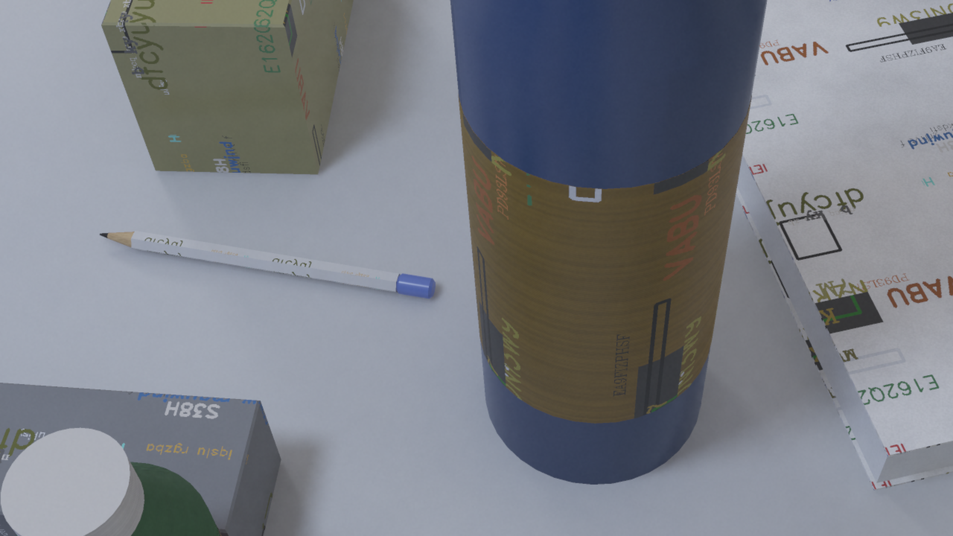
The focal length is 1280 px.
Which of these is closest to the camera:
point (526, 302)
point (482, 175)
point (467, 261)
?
point (482, 175)

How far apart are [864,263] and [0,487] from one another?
296 mm

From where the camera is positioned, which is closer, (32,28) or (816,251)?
(816,251)

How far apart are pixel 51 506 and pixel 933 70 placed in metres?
0.373

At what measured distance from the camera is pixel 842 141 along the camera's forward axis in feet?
1.590

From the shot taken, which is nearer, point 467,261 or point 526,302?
point 526,302

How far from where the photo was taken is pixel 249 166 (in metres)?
0.518

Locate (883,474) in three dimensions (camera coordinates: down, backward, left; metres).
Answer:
(0.067, -0.418, -0.133)

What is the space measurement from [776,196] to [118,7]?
0.823ft

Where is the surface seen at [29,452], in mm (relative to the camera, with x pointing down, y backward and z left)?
(44, -303, 106)

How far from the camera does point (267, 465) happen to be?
422mm

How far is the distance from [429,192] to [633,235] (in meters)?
0.197

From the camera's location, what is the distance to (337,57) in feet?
1.810

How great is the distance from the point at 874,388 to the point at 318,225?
0.715 feet

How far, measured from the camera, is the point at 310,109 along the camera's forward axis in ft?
1.648

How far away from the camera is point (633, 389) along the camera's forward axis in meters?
0.383

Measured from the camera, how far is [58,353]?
47.2cm

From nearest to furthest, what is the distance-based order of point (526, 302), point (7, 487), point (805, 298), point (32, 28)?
point (7, 487), point (526, 302), point (805, 298), point (32, 28)

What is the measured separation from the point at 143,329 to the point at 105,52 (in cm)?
15.8

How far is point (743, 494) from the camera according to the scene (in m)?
0.423

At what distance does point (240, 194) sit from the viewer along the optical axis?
1.693ft

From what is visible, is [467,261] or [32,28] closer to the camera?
[467,261]

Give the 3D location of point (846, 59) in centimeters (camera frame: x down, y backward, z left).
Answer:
(-8.3, -51.2, -14.8)
